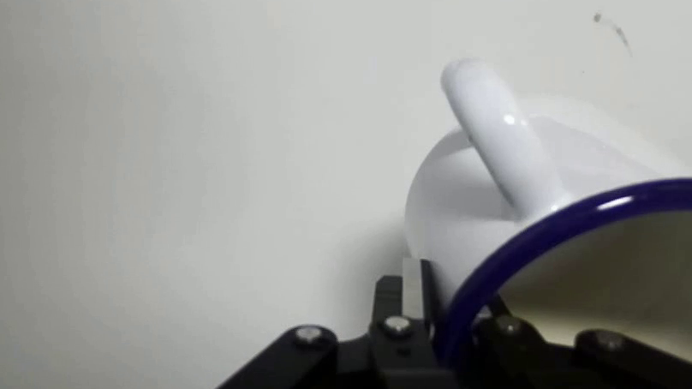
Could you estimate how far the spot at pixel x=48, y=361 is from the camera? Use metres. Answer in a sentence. Relative to the camera, the spot at pixel x=48, y=361 sits at a depth of 0.344 m.
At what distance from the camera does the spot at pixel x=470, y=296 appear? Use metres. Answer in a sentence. The distance between the lens and the spot at pixel x=470, y=296 is 0.142 m.
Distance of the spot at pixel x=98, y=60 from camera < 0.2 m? no
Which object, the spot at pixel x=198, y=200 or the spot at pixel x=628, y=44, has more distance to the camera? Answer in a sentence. Ranking the spot at pixel x=198, y=200 and the spot at pixel x=628, y=44 by depth, the farther comes out as the spot at pixel x=198, y=200.
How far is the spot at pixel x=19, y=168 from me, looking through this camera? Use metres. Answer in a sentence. Measured from the camera, the spot at pixel x=19, y=168 is 0.294 m away.
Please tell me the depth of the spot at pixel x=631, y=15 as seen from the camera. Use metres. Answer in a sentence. The camera is separated from the spot at pixel x=631, y=15 by 0.253 m.
